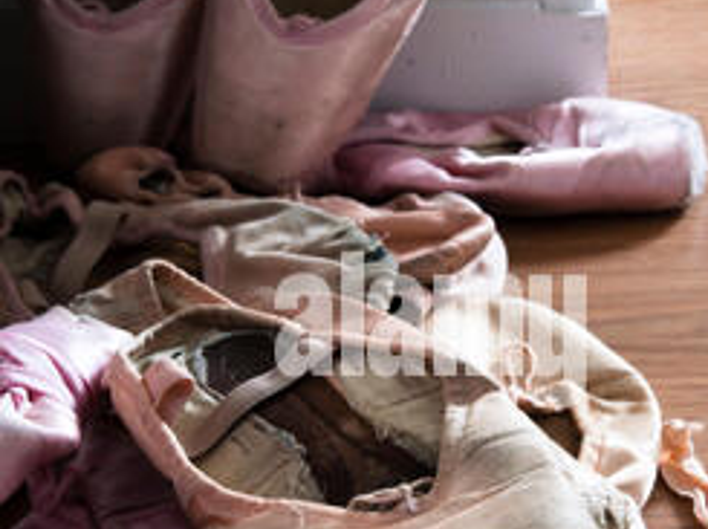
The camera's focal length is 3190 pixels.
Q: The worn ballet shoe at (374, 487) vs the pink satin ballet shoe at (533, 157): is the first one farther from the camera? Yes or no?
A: no
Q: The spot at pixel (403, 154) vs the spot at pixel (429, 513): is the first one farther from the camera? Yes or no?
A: yes
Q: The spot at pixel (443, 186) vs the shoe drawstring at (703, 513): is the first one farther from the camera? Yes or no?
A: yes
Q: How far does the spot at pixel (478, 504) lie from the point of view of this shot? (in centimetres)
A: 116
